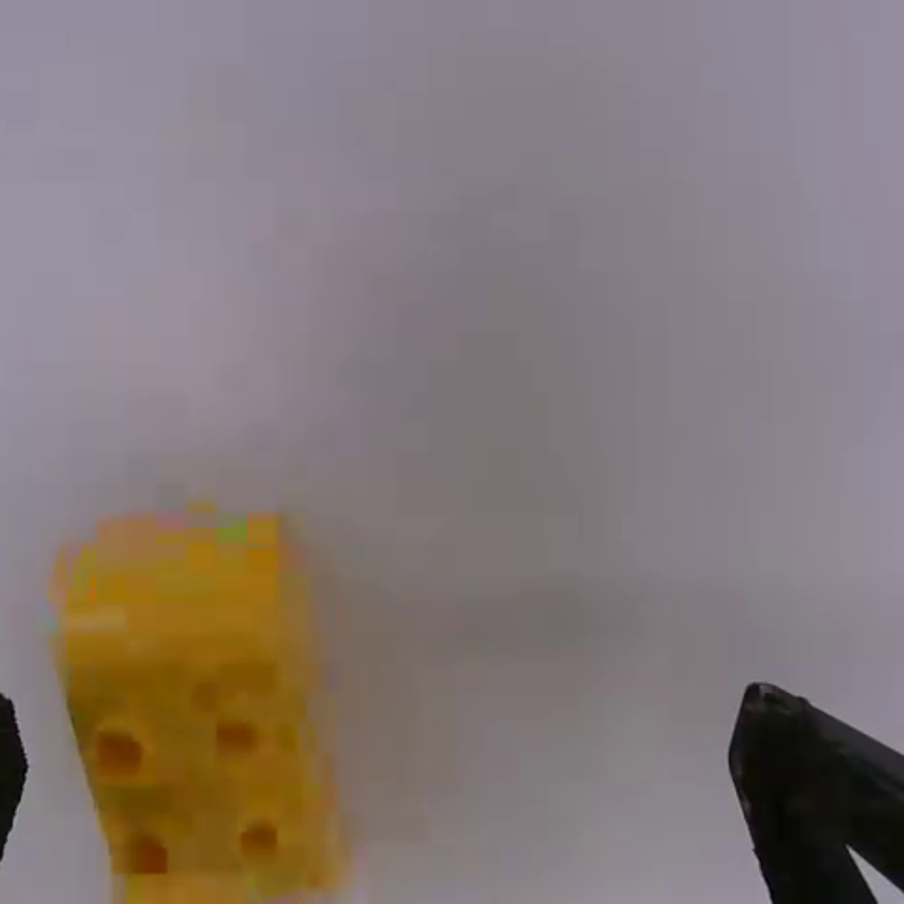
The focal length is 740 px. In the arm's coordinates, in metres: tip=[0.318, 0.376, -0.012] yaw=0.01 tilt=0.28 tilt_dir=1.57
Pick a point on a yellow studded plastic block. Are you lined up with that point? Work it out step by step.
Yellow studded plastic block: pixel (181, 641)
Going straight down, the gripper lands at: (374, 655)
Error right in the picture: about -0.024 m
Error up in the picture: about 0.013 m
Picture right, in the arm's axes = (cos(yaw), sin(yaw)) = (cos(0.01), sin(0.01)) = (1.000, 0.010)
Picture up, in the arm's axes = (-sin(yaw), cos(yaw)) = (-0.010, 1.000)
Move = error right * picture right + error up * picture up = -0.024 * (1.000, 0.010) + 0.013 * (-0.010, 1.000) = (-0.024, 0.013) m
New position = tip + move = (0.318, 0.376) + (-0.024, 0.013) = (0.294, 0.389) m
Distance to move = sqrt((-0.024)^2 + 0.013^2) = 0.027 m
Lined up (within 0.02 m)? 0.027 >= 0.02, so no
